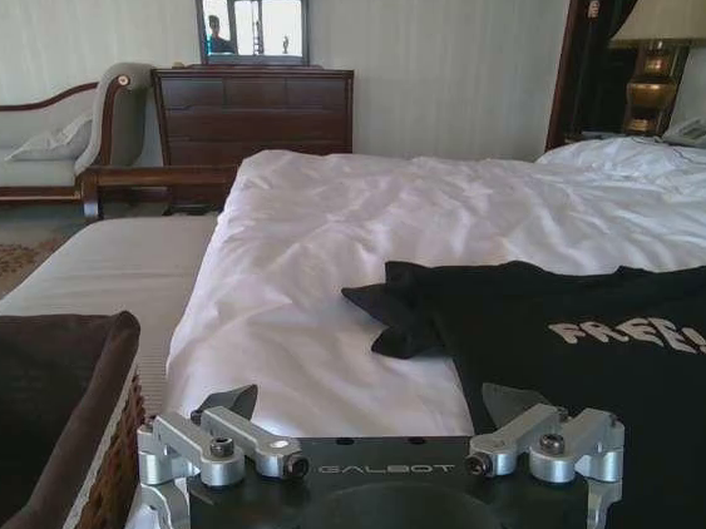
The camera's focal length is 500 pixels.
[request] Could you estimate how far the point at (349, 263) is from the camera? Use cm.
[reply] 69.9 centimetres
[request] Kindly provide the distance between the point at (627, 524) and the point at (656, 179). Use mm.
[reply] 1328 millimetres
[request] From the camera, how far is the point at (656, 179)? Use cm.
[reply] 138.6 centimetres
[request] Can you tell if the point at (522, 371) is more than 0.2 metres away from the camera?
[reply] yes
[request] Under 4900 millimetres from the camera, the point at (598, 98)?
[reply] yes
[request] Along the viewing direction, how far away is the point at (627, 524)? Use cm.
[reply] 31.0 centimetres
